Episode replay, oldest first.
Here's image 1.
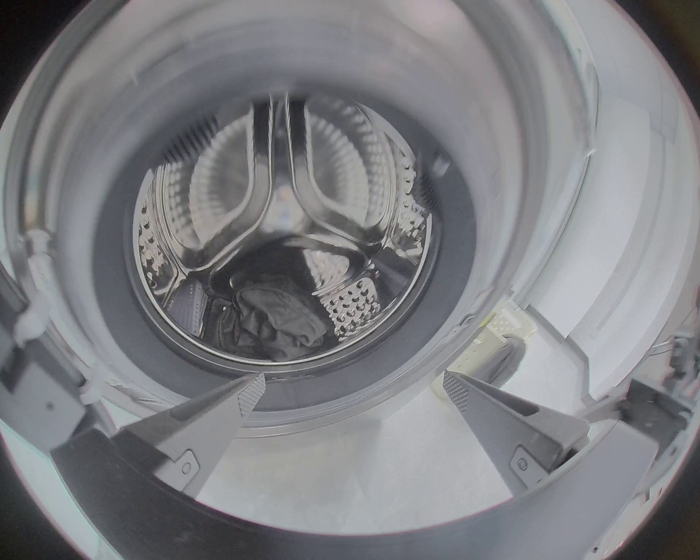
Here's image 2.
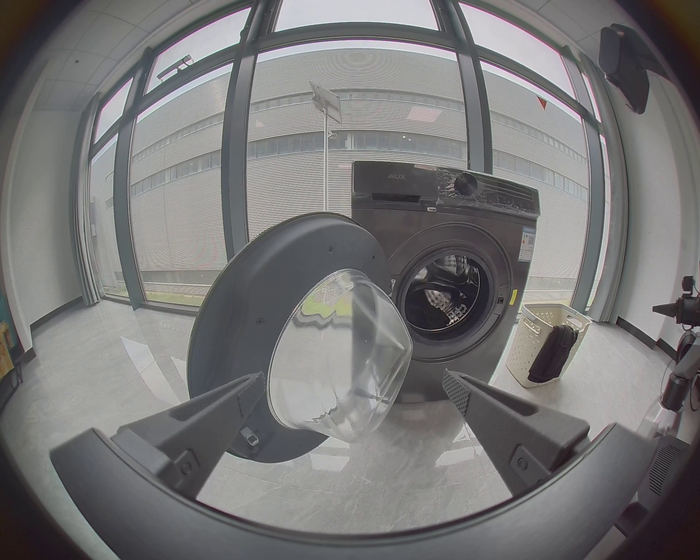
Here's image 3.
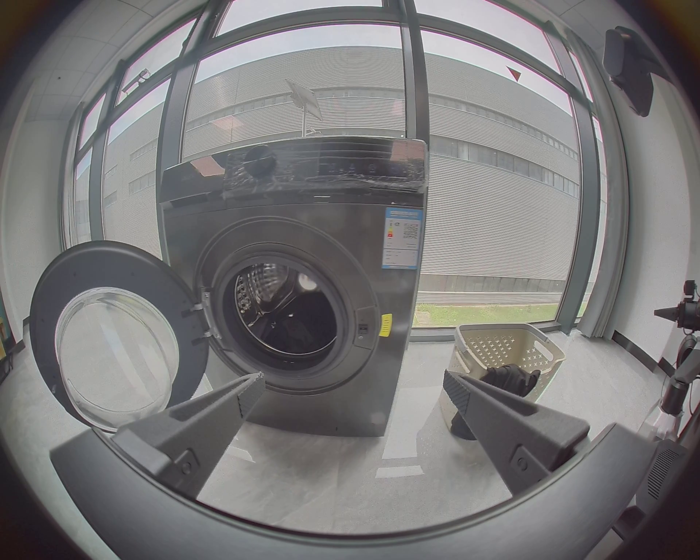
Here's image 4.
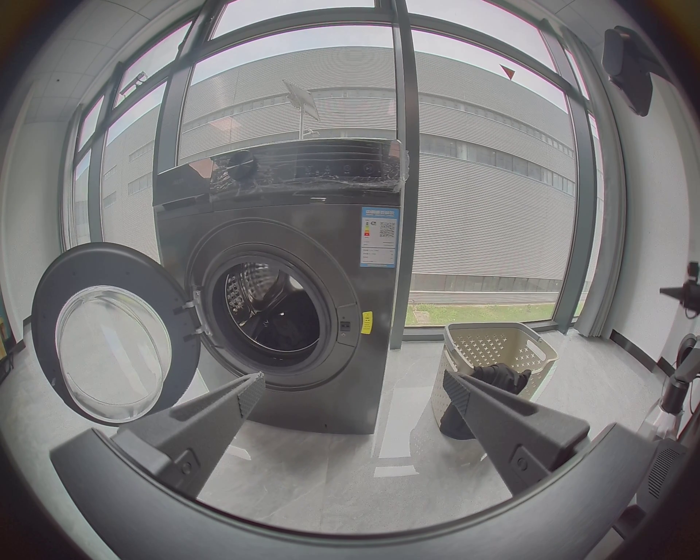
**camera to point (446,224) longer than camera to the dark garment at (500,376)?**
Yes.

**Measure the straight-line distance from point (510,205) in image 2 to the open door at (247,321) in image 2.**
65.6 centimetres.

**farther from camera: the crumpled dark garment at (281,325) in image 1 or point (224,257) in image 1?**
Point (224,257) in image 1.

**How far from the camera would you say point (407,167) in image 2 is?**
41.8 centimetres.

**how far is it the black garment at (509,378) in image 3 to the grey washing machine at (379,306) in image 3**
40.2 centimetres.

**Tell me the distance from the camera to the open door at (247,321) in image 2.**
17.1 centimetres.

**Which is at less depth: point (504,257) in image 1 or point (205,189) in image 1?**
Point (504,257) in image 1.

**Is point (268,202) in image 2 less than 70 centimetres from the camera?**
No.

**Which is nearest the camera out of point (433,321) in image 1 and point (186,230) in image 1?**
Point (433,321) in image 1.

